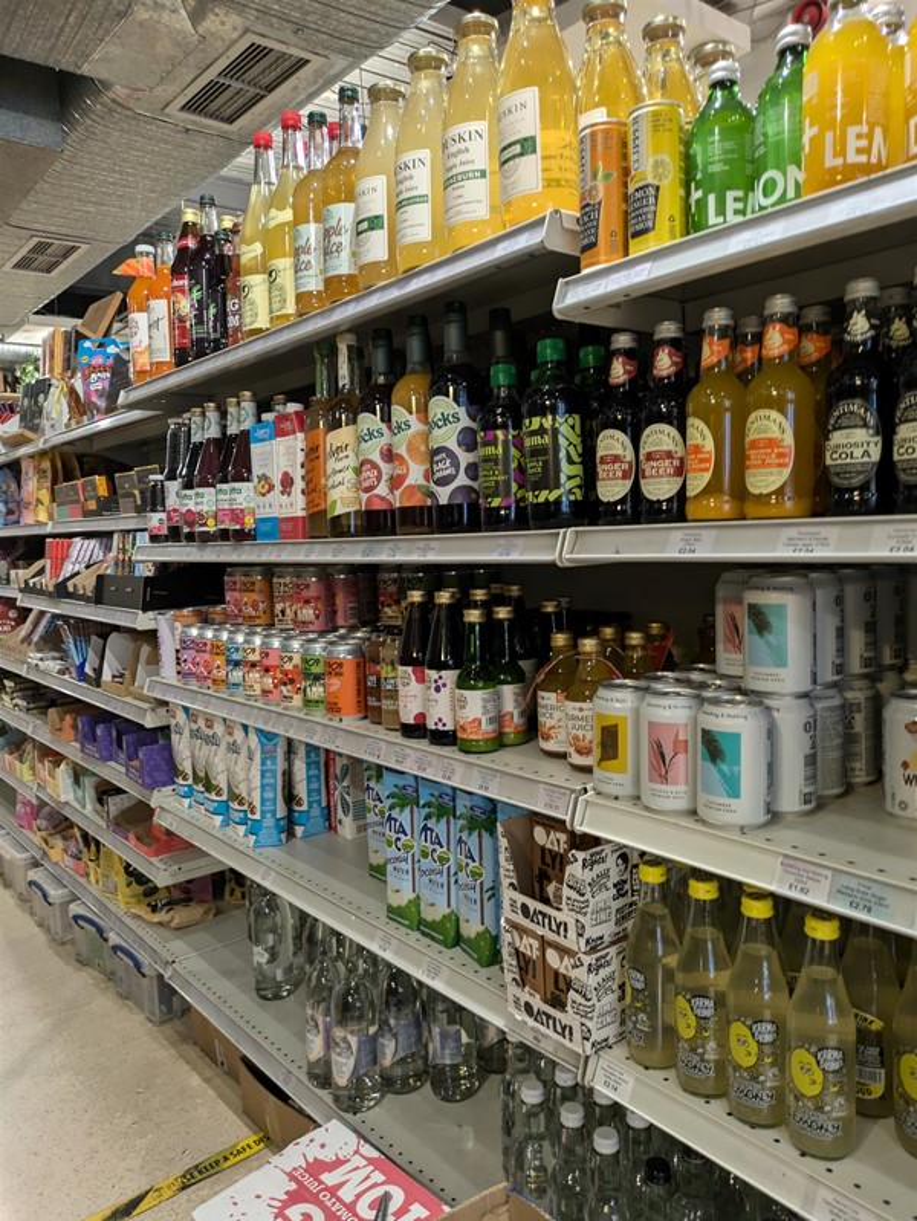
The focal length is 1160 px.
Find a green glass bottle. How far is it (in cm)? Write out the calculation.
Position in the image: (781, 123)
Edges: (772, 207), (793, 23)
Size in the image = sqrt((793 - 772)**2 + (207 - 23)**2) = 185 px
Actual size ~ 16.5 cm
Distance from the camera = focal length * actual size / size in the image = 1160 * 16.5 / 185 = 103.5 cm
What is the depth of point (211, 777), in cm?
209.3
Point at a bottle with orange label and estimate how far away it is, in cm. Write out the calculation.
Position in the image: (780, 422)
Edges: (778, 517), (781, 294)
Size in the image = sqrt((781 - 778)**2 + (517 - 294)**2) = 223 px
Actual size ~ 20.2 cm
Distance from the camera = focal length * actual size / size in the image = 1160 * 20.2 / 223 = 105.1 cm
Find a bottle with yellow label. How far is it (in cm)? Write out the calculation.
Position in the image: (823, 1049)
Edges: (819, 914), (823, 1156)
Size in the image = sqrt((823 - 819)**2 + (1156 - 914)**2) = 242 px
Actual size ~ 21.9 cm
Distance from the camera = focal length * actual size / size in the image = 1160 * 21.9 / 242 = 105.0 cm
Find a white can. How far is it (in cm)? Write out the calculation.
Position in the image: (668, 748)
Edges: (667, 809), (670, 686)
Size in the image = sqrt((670 - 667)**2 + (809 - 686)**2) = 123 px
Actual size ~ 11.9 cm
Distance from the camera = focal length * actual size / size in the image = 1160 * 11.9 / 123 = 112.2 cm
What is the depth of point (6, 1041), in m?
2.464
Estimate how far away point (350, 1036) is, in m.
1.746
